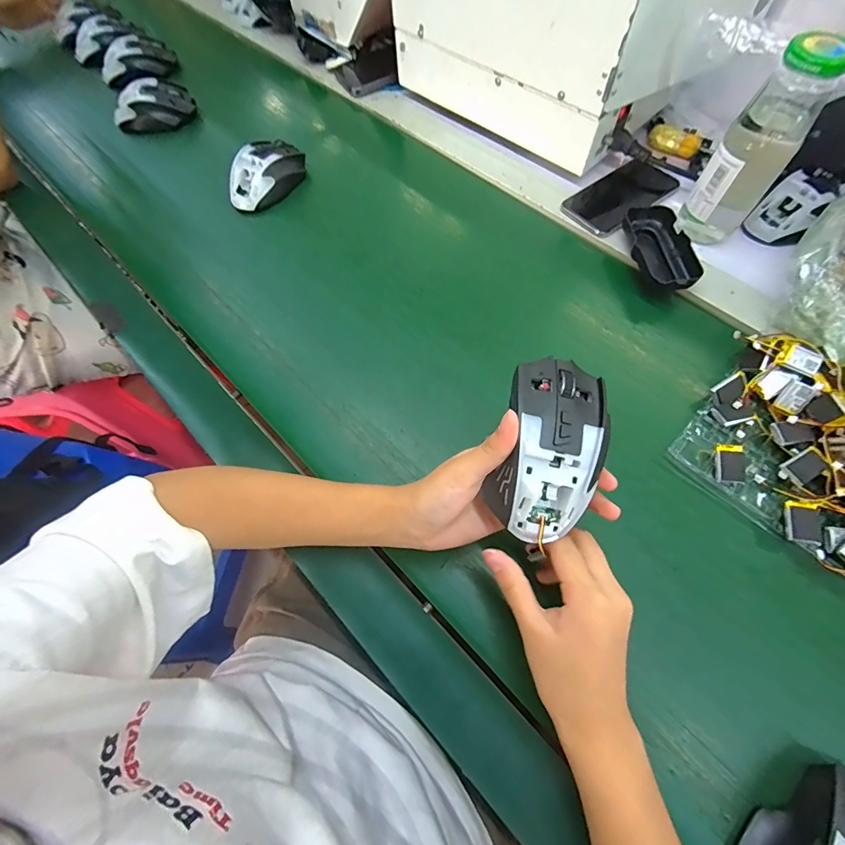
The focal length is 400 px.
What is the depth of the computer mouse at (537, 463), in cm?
25.1
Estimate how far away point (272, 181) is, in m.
0.488
